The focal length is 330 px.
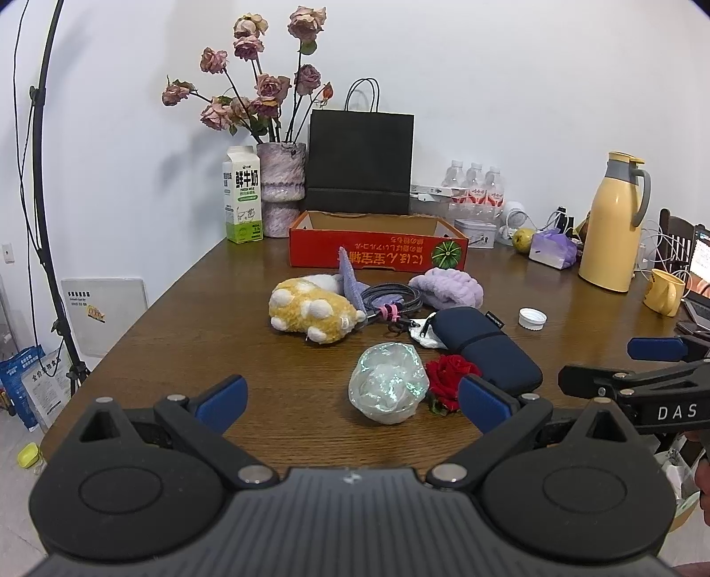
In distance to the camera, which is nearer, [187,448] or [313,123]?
[187,448]

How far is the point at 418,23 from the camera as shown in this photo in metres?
0.694

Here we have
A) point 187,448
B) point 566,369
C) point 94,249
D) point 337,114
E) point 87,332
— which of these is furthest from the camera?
point 87,332

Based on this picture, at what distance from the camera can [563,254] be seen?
2.242 ft

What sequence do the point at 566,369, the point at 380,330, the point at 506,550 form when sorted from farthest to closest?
1. the point at 380,330
2. the point at 566,369
3. the point at 506,550

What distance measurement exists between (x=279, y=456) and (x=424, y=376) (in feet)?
0.399

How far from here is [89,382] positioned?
0.838ft

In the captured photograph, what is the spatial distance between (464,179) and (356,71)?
0.436 m

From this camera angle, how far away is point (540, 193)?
910mm

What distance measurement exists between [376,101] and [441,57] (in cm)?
24.6

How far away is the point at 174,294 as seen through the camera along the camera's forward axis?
1.533 feet

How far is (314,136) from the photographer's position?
28.59 inches

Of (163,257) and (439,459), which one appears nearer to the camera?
(439,459)

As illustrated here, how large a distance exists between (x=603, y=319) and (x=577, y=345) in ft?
0.496

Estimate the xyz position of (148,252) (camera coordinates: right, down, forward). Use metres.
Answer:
(-0.652, -0.140, 0.905)

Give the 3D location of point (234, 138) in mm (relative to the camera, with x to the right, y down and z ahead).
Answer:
(-330, -439, 803)

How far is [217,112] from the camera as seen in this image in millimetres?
573

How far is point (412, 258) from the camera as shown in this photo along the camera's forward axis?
58.8 cm

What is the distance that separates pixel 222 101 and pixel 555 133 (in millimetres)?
975

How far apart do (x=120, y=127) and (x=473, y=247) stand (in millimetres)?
1114

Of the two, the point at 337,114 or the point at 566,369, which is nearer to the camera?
the point at 566,369

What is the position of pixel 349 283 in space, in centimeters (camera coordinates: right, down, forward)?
(-0.5, -1.5, 38.9)

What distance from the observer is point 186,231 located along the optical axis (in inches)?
35.20
